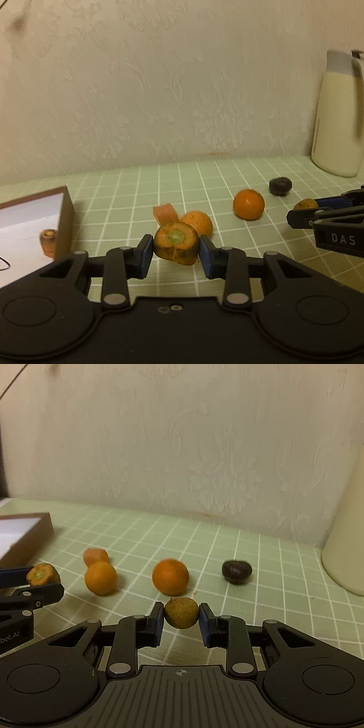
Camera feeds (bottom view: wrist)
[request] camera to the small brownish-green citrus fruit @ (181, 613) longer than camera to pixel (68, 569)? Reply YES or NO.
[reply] NO.
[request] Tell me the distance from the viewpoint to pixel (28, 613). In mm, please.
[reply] 102 mm.
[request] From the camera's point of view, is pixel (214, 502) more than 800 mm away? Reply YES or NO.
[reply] NO.
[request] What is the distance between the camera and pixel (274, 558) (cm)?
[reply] 31.4 cm.
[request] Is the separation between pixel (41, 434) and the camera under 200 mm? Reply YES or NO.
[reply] NO.
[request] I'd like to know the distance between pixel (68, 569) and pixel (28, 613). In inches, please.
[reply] 7.2 in.
